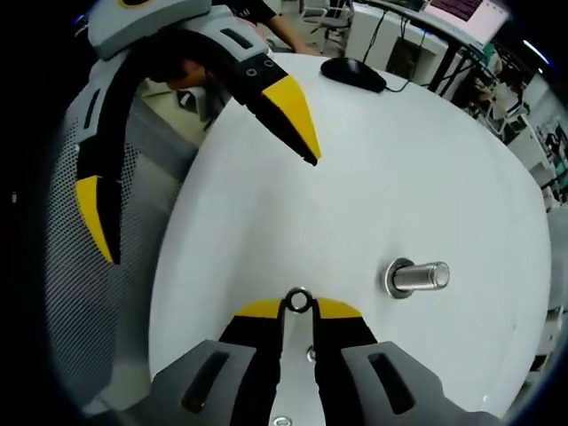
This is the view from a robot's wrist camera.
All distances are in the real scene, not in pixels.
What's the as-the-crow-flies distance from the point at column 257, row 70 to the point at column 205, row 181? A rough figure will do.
It's about 5 in.
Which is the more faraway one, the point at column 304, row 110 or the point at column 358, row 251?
My answer is the point at column 358, row 251.
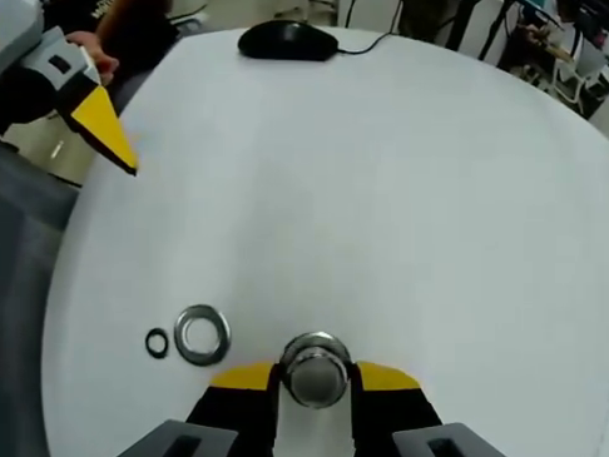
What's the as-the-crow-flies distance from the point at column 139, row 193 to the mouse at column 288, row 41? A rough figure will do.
It's about 8 in.
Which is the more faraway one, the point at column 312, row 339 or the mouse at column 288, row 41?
My answer is the mouse at column 288, row 41.
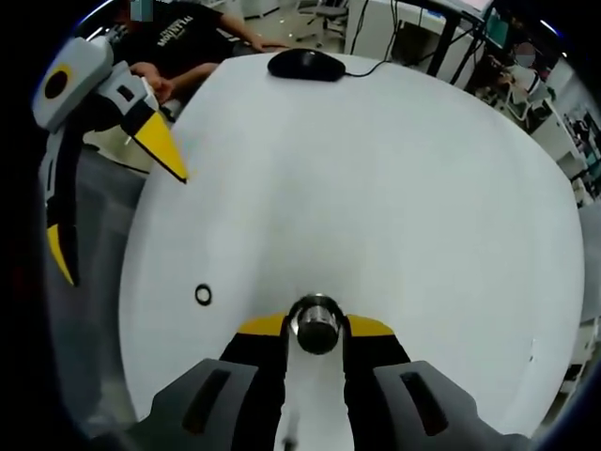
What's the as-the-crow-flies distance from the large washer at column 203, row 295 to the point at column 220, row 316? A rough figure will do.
It's about 1 in.
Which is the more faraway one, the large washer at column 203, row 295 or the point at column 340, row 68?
My answer is the point at column 340, row 68.
